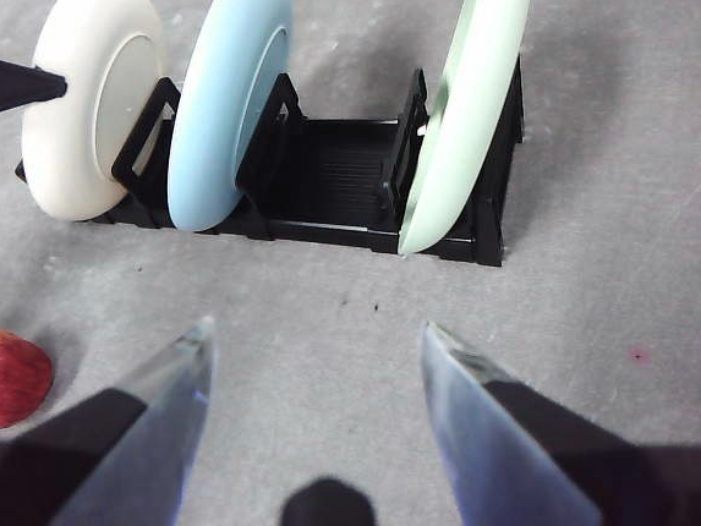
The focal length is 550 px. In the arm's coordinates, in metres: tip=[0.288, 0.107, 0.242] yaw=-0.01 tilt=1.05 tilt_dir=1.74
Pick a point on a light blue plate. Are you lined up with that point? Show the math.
Light blue plate: at (240, 55)
Going straight down, the gripper lands at: (434, 516)
Error right in the image ≈ -0.062 m
Error up in the image ≈ 0.208 m
Image right, in the arm's axes = (cos(yaw), sin(yaw)) = (cos(-0.01), sin(-0.01)) = (1.000, -0.010)
Image up, in the arm's axes = (-sin(yaw), cos(yaw)) = (0.010, 1.000)
Move = error right × image right + error up × image up = -0.062 × (1.000, -0.010) + 0.208 × (0.010, 1.000) = (-0.060, 0.209) m
New position = tip + move = (0.288, 0.107) + (-0.060, 0.209) = (0.228, 0.316) m
Distance to move = √((-0.060)² + 0.209²) = 0.217 m
Lined up (within 0.02 m)? 0.217 ≥ 0.02, so no
